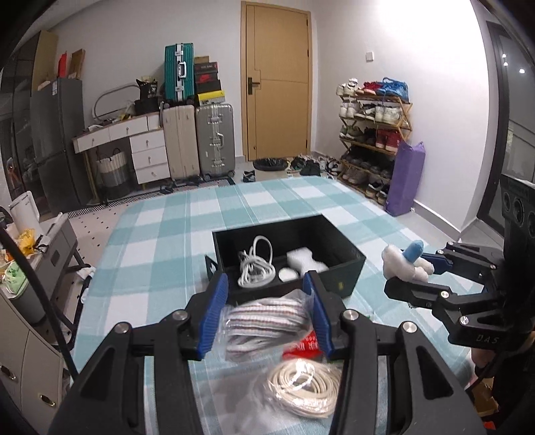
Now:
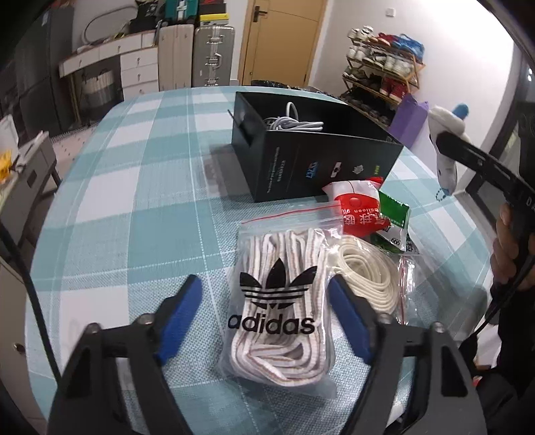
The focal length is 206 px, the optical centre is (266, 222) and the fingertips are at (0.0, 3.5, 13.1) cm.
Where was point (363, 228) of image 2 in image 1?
[312, 352]
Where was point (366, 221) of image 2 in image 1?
[314, 347]
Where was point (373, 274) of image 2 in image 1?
[317, 386]
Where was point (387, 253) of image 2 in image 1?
[336, 365]
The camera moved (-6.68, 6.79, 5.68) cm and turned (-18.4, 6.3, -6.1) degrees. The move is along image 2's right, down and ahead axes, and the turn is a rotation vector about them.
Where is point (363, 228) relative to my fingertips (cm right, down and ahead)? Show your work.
Same point in image 1: (312, 352)
Lens distortion: large, but it has little effect on this depth
Without the rotation = (312, 352) rotated by (18.4, -6.3, 6.1) degrees = (275, 274)
Shift in x = 275 - 363 = -88 px
Pixels from centre = 275 - 266 = 9 px
Depth = (focal length * move right - pixels from centre * move ahead) / shift = (206 * (-6.68) - 9 * 5.68) / (-88) = (-1376.08 - 51.12) / (-88) = -1427.2 / (-88) = 16.2 cm
Right of the camera ~ 8.3 cm
Down from the camera ~ 0.5 cm
Offset = (right, down, depth) - fingertips = (8.3, 0.5, 16.2) - (0.0, 3.5, 13.1) = (8.3, -3.0, 3.1) cm
Is that point where the fingertips would close? no
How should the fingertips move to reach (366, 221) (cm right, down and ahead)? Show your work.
Same point in image 1: (314, 347)
Lens distortion: large, but it has little effect on this depth
Without the rotation = (314, 347) rotated by (18.4, -6.3, 6.1) degrees = (278, 270)
Shift in x = 278 - 366 = -88 px
Pixels from centre = 278 - 266 = 12 px
Depth = (focal length * move right - pixels from centre * move ahead) / shift = (206 * (-6.68) - 12 * 5.68) / (-88) = (-1376.08 - 68.16) / (-88) = -1444.24 / (-88) = 16.4 cm
Right of the camera ~ 8.6 cm
Down from the camera ~ -0.1 cm
Offset = (right, down, depth) - fingertips = (8.6, -0.1, 16.4) - (0.0, 3.5, 13.1) = (8.6, -3.6, 3.3) cm
Is that point where the fingertips would close? no
